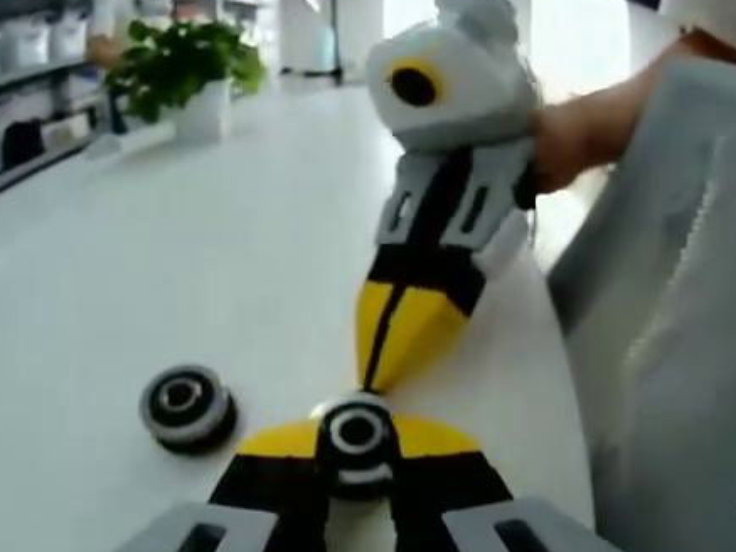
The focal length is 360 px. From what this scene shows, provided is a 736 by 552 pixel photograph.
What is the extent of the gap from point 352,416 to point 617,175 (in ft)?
0.750

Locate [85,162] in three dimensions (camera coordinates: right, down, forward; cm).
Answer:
(-73.4, -28.4, 68.0)

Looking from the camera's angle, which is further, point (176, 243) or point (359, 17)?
point (359, 17)

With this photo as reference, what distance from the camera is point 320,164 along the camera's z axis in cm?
47.3

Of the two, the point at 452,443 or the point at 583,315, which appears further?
the point at 583,315

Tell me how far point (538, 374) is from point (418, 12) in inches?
211.39

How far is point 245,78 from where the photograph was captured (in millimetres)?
651

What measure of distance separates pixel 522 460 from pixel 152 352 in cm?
19.8

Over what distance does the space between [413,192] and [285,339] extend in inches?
4.14

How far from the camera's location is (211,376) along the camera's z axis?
145 millimetres

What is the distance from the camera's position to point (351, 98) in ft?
4.037

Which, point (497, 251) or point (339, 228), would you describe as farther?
point (339, 228)

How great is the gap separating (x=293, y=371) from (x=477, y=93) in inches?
6.22

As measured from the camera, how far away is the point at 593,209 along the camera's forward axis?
219 mm

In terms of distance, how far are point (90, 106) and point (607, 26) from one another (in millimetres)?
6096

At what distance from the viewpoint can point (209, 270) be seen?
250 millimetres

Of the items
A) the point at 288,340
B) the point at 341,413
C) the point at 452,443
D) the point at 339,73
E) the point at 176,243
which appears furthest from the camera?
the point at 339,73

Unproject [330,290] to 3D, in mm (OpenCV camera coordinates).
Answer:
(-24, 9, 231)

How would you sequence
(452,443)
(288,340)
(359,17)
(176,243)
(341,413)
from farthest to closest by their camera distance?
(359,17), (176,243), (288,340), (341,413), (452,443)

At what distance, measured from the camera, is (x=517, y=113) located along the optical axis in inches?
5.63

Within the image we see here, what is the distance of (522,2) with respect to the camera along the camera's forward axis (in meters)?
3.517

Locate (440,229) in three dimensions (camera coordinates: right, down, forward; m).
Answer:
(0.036, -0.023, 0.176)

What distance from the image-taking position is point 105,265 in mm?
258
